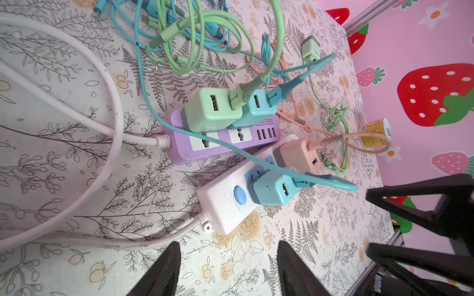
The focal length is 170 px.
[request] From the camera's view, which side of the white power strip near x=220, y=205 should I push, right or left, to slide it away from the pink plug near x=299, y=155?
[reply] right
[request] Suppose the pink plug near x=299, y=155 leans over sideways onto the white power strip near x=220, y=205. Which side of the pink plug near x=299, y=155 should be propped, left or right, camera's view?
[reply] left
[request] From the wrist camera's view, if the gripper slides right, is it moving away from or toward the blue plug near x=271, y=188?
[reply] toward
